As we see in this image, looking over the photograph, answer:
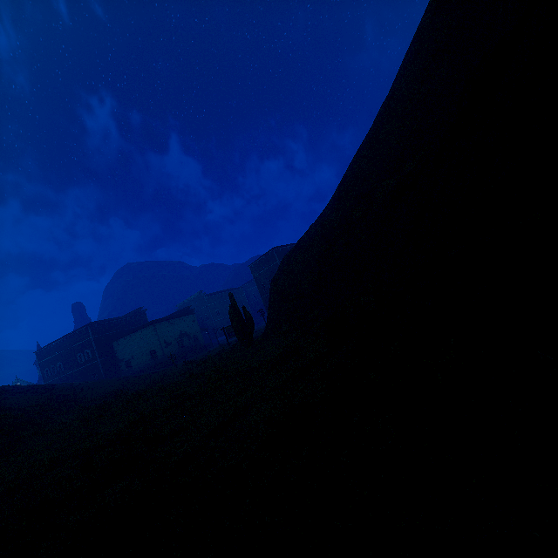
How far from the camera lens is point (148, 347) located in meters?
44.7

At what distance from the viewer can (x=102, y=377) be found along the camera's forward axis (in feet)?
150

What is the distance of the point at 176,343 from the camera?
1836 inches

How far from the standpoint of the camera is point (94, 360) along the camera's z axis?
46312mm

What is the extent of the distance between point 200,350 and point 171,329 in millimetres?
6031

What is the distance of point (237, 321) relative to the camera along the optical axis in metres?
18.9

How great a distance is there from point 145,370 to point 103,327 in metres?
11.6

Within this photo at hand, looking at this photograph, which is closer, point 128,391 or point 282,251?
point 128,391

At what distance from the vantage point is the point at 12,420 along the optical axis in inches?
575

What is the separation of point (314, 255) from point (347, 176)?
5386 millimetres

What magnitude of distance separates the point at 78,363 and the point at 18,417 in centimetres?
3774

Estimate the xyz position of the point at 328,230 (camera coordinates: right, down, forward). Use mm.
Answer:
(2993, -2940, 16953)

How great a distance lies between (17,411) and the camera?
61.5 ft

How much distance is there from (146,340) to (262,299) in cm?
1989

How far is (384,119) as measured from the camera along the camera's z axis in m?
14.9

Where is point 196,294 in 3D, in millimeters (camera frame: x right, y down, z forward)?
(-19860, 3678, 67250)

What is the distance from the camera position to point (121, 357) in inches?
1848

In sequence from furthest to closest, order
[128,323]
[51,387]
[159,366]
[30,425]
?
[128,323] → [159,366] → [51,387] → [30,425]

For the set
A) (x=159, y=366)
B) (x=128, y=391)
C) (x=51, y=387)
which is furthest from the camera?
(x=159, y=366)

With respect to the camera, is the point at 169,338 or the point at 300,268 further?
the point at 169,338

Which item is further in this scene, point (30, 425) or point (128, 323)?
point (128, 323)

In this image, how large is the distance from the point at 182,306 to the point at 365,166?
65.6m

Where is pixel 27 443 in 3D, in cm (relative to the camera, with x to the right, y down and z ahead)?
(-1097, 717, 1216)
